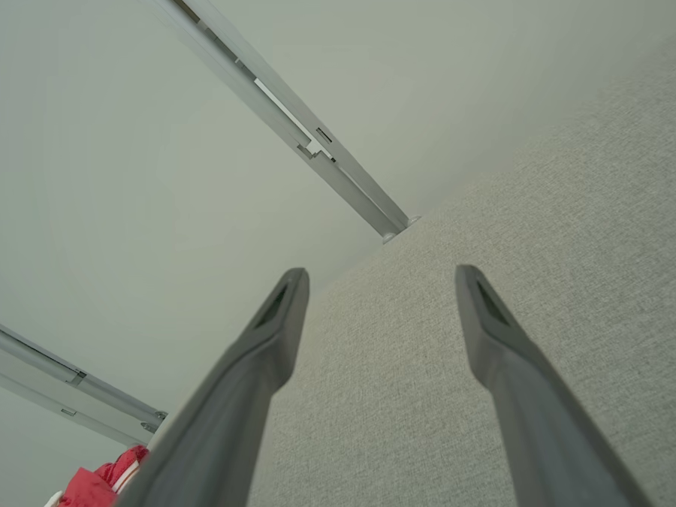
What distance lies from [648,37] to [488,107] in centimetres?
26.5

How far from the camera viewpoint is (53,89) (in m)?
0.715

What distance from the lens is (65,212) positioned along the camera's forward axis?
860 mm

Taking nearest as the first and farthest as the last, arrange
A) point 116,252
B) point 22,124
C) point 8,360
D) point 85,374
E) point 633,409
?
point 633,409, point 22,124, point 116,252, point 8,360, point 85,374

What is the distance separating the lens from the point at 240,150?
74.0 cm

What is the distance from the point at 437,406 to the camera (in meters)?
0.244

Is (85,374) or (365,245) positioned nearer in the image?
(365,245)

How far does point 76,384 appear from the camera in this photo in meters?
1.149

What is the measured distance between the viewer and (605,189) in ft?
0.838

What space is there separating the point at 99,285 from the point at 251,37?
0.715 meters

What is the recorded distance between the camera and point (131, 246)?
2.929 feet

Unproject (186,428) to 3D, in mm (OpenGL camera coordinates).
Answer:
(-26, -30, -66)

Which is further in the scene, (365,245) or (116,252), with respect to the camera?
(116,252)

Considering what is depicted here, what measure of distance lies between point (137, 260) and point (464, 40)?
0.835 m

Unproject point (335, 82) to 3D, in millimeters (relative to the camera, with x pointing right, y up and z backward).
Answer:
(-2, 297, -641)

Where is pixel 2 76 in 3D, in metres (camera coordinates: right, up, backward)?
(-0.623, 0.329, -0.712)

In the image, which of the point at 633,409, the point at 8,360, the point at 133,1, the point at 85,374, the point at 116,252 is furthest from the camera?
the point at 85,374

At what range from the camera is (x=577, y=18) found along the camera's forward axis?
1.770 ft

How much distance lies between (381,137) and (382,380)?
50.3 cm

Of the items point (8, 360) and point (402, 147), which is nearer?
point (402, 147)

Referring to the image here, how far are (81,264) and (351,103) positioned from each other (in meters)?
0.755

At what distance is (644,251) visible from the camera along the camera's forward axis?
0.203 metres

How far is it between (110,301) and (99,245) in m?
0.172
